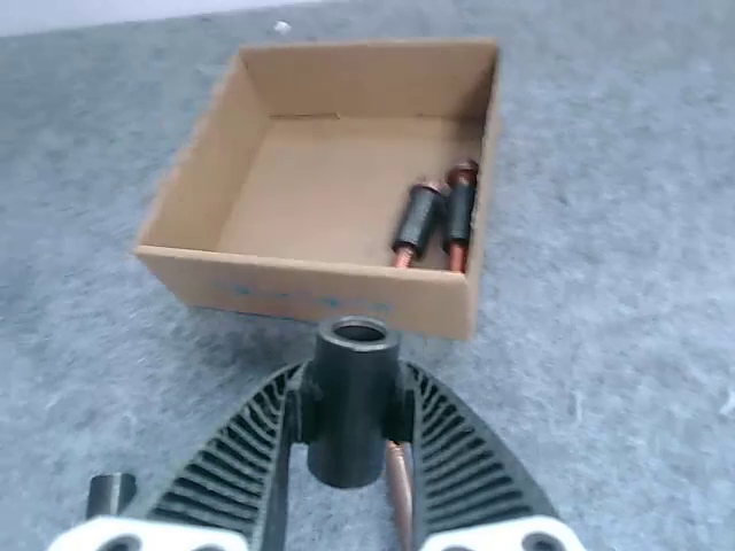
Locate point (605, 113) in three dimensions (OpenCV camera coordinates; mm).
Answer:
(131, -95, 302)

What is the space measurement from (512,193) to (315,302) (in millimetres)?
125

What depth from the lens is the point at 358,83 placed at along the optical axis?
310 millimetres

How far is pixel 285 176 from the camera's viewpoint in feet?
1.050

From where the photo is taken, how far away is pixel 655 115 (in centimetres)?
29.5

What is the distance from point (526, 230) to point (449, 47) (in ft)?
0.350

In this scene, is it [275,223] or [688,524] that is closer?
[688,524]

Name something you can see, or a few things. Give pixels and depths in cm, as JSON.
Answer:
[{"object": "black sleeve", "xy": [350, 443], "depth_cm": 11.7}]

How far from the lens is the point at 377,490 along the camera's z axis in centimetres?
21.2

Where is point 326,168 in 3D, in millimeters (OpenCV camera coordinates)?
(-33, -66, 318)

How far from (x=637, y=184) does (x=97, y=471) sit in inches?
11.79

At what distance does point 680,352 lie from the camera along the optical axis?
0.723ft

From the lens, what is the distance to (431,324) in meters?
0.233

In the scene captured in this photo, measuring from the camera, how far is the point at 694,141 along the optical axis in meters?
0.280

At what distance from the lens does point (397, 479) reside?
0.680 feet

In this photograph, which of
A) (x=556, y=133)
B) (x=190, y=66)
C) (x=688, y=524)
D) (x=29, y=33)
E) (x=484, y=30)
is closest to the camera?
(x=688, y=524)

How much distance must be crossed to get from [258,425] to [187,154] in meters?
0.207

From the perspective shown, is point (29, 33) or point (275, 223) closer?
point (275, 223)
